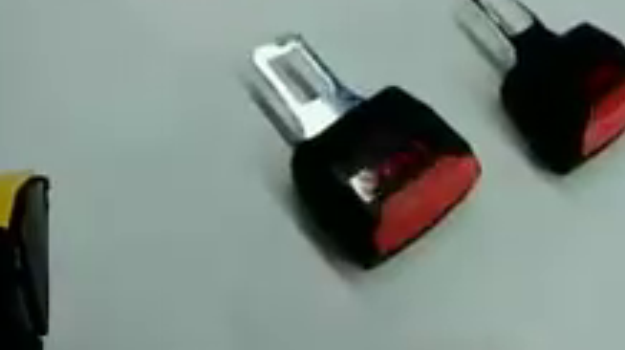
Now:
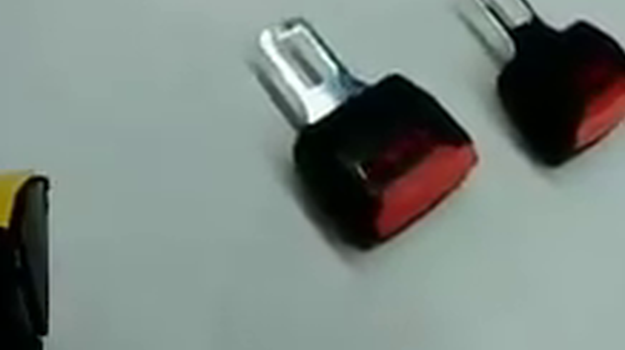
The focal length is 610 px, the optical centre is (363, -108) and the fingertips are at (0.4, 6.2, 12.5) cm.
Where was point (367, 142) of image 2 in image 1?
[364, 156]
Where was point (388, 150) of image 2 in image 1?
[386, 164]
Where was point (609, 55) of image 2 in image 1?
[615, 57]
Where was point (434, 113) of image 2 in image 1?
[434, 124]
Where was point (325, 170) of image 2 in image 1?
[321, 186]
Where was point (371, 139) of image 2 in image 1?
[368, 153]
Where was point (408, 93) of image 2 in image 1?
[406, 105]
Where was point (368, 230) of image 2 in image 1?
[368, 247]
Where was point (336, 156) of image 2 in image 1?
[332, 171]
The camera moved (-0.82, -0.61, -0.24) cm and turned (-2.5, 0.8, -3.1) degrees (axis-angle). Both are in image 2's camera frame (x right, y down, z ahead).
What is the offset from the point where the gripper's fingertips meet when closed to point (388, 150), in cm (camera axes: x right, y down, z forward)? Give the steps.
Match in image 1: (386, 164)
Lens distortion: large, but it mostly cancels out here
Corrected for the turn = (386, 164) rotated by (2.5, -0.8, 3.1) degrees = (363, 133)
Parallax in x = 363 - 388 = -25 px
Pixels from centre = 363 - 363 = 0 px
Depth = (focal length * move right - pixels from centre * move ahead) / parallax = (610 * (-0.82) - 0 * (-0.24)) / (-25) = (-500.2 - 0) / (-25) = -500.2 / (-25) = 20.0 cm
Right of the camera ≈ 0.9 cm
Down from the camera ≈ 9.0 cm
From the fingertips = (right, down, depth) - fingertips = (0.9, 9.0, 20.0) - (0.4, 6.2, 12.5) = (0.5, 2.8, 7.5) cm
Between the fingers? no
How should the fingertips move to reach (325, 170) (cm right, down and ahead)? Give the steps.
Match in image 1: (321, 186)
Lens distortion: large, but it mostly cancels out here
Corrected for the turn = (321, 186) rotated by (2.5, -0.8, 3.1) degrees = (299, 151)
Parallax in x = 299 - 325 = -26 px
Pixels from centre = 299 - 363 = -64 px
Depth = (focal length * move right - pixels from centre * move ahead) / parallax = (610 * (-0.82) - (-64) * (-0.24)) / (-26) = (-500.2 - 15.36) / (-26) = -515.56 / (-26) = 19.8 cm
Right of the camera ≈ -1.3 cm
Down from the camera ≈ 9.7 cm
From the fingertips = (right, down, depth) - fingertips = (-1.3, 9.7, 19.8) - (0.4, 6.2, 12.5) = (-1.7, 3.5, 7.3) cm
Between the fingers? no
